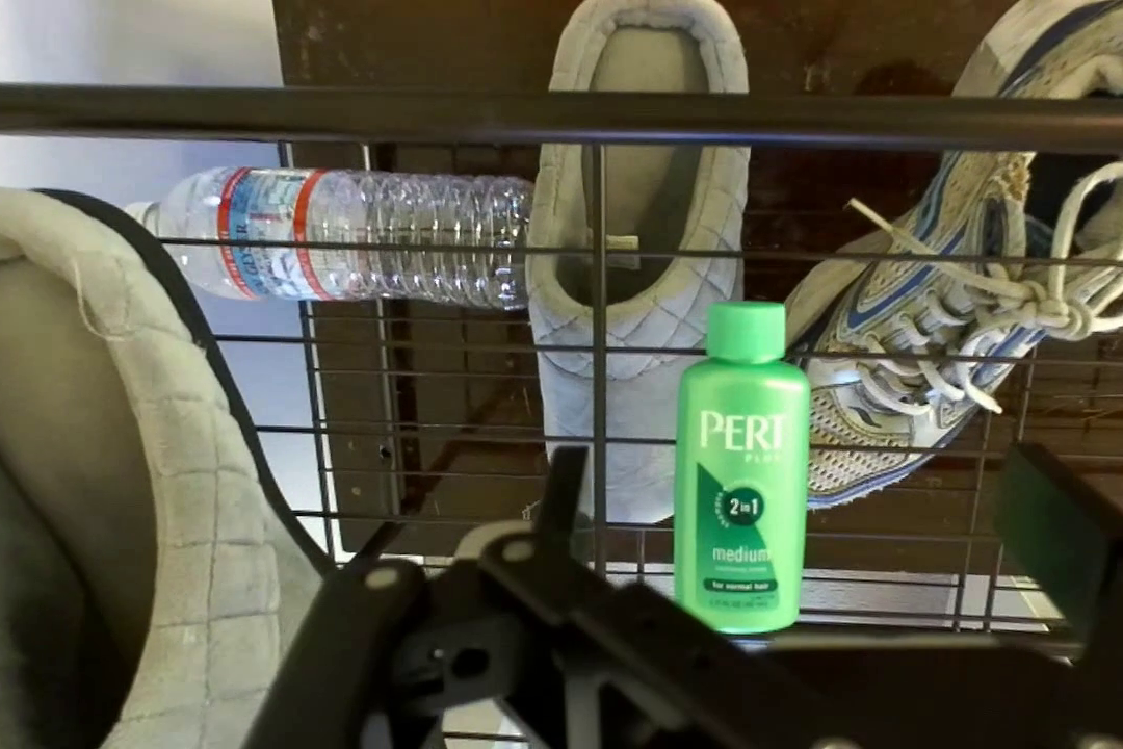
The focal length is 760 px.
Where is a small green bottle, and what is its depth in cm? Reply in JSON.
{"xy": [740, 454], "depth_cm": 21.5}
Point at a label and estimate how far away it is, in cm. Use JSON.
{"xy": [264, 194], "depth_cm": 33.8}
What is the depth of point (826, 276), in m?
0.369
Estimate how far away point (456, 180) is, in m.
0.350
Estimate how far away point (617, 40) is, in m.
0.329
